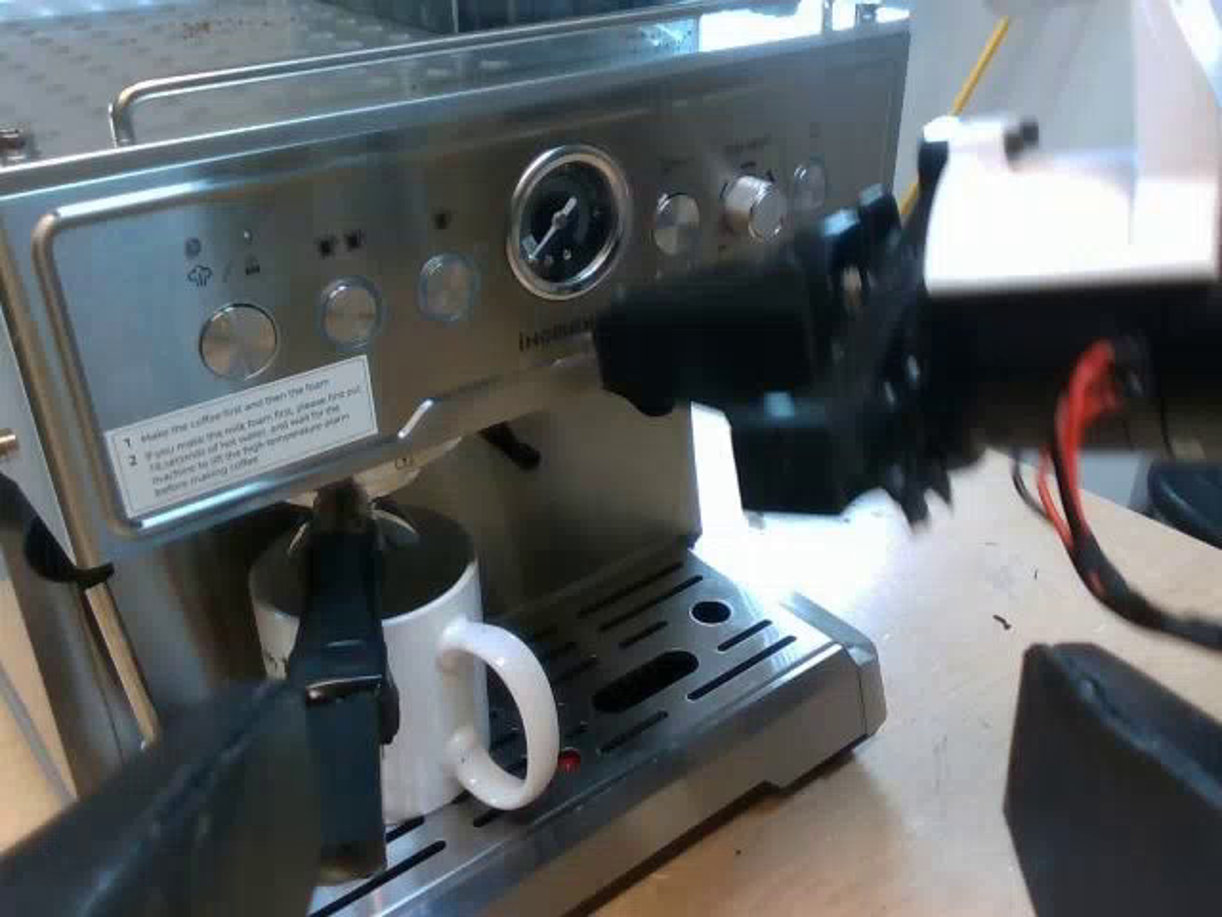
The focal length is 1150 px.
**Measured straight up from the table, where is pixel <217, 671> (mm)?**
104

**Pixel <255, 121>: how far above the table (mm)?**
323

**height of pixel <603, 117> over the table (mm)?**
310

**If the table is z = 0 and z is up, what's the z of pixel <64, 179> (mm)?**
319

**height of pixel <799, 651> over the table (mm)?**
59

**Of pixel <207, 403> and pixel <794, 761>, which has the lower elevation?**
pixel <794, 761>

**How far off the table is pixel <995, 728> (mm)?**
0

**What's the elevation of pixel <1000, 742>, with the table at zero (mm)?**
0

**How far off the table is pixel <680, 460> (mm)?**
101

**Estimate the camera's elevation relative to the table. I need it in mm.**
400

